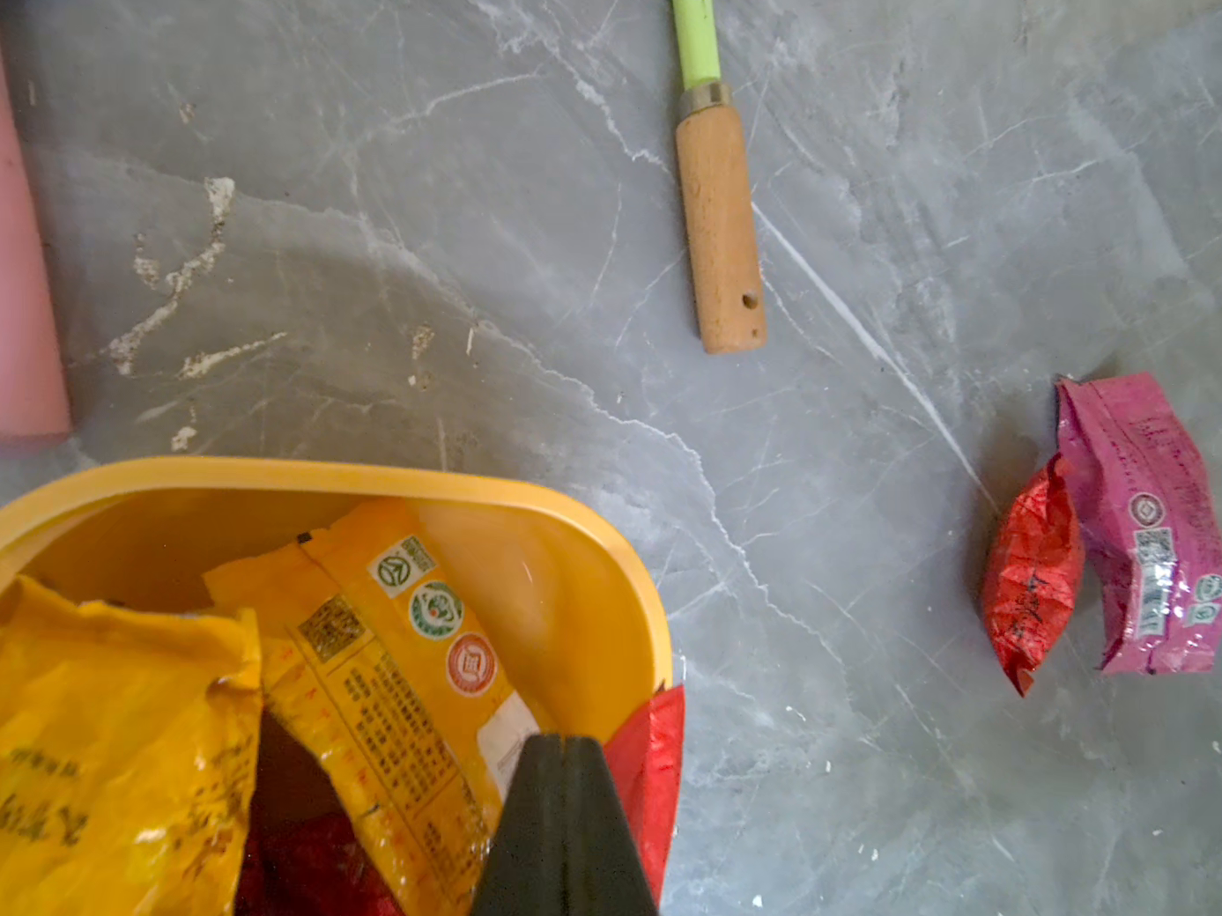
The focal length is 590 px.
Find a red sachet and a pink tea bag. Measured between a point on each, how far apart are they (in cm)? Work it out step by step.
Red sachet: at (1036, 559), depth ≈ 25.2 cm
Pink tea bag: at (1136, 476), depth ≈ 27.6 cm
Offset in the image plane ≈ 7.5 cm
Depth offset = 27.6 - 25.2 = 2.4 cm
Distance = √(offset in the image plane² + depth offset²) = √(7.5² + 2.4²) = 7.9 cm
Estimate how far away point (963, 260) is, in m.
0.276
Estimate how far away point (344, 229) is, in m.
0.187
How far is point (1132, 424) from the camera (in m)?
0.292
